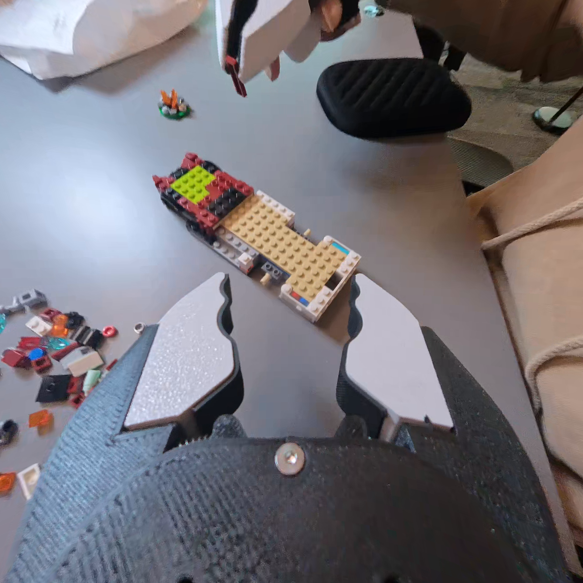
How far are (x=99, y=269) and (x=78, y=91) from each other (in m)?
0.241

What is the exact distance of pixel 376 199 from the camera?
0.812 ft

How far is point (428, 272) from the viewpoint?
21.8 centimetres

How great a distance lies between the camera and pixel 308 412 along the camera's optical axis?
166mm

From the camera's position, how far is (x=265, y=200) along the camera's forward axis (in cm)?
21.0

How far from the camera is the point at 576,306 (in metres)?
0.157

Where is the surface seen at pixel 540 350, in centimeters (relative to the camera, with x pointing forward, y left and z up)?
(16.9, -17.3, -4.1)

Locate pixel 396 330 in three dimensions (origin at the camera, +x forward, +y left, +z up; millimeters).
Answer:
(88, -38, -14)

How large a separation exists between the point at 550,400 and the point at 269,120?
0.356 m

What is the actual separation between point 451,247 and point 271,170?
0.631 ft

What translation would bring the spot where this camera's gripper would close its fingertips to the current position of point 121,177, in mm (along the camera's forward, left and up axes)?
(89, 162, 100)

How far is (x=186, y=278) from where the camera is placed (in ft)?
0.650

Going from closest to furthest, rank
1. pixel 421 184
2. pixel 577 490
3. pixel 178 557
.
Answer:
pixel 178 557 < pixel 577 490 < pixel 421 184

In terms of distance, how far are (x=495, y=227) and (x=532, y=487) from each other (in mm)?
250

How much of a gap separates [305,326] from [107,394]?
138mm

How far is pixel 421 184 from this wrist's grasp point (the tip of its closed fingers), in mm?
209

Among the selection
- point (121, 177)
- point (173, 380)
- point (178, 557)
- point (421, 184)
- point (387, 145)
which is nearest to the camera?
point (178, 557)

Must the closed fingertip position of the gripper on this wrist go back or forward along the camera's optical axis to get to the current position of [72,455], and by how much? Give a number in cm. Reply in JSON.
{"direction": "back", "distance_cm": 9.1}

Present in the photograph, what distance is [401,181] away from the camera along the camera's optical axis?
0.261 metres

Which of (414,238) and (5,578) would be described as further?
(414,238)

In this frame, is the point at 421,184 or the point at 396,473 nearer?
the point at 396,473

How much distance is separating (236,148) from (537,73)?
30.9 cm

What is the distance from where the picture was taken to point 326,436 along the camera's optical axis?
161mm

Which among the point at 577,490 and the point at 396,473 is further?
the point at 577,490

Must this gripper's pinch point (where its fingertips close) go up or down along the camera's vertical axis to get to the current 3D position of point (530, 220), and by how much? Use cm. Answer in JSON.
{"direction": "up", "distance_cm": 4.6}

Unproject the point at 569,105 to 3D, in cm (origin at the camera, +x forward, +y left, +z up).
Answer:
(169.9, -193.3, 129.4)

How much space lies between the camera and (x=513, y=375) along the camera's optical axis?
0.186m
